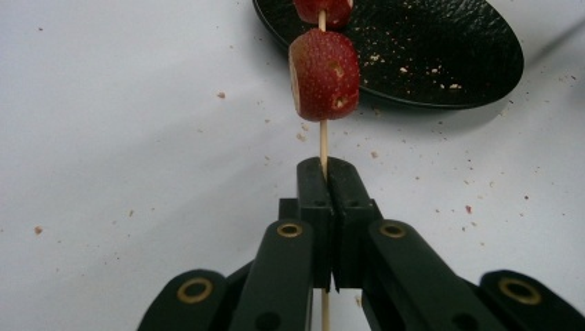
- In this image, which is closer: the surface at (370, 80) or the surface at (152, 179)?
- The surface at (152, 179), I think.
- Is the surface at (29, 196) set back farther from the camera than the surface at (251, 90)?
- Nope
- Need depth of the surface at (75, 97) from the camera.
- It's about 16.1 cm away.
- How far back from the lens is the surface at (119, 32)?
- Maybe 19.5 cm.
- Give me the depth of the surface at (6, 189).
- The camera is 12.9 cm from the surface at (6, 189).
